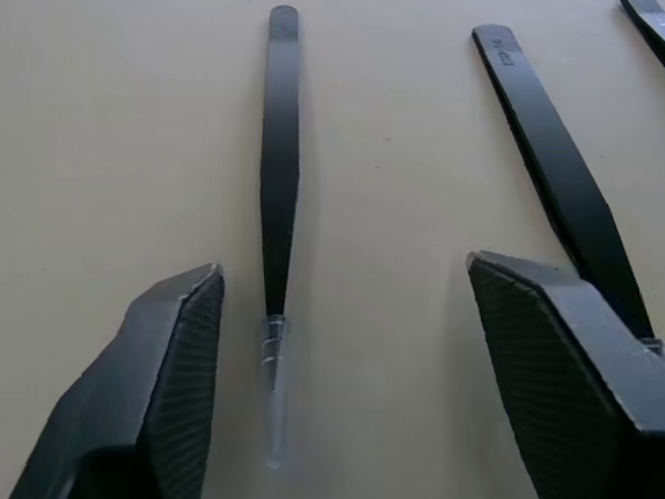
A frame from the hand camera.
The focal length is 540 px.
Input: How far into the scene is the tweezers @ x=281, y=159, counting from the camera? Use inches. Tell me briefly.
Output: 4.8 inches from the camera.
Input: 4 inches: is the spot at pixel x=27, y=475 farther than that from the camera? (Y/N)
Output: N
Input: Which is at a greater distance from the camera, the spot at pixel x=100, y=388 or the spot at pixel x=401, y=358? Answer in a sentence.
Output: I think the spot at pixel x=401, y=358.
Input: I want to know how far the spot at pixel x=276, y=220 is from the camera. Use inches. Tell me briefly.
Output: Approximately 4.4 inches.
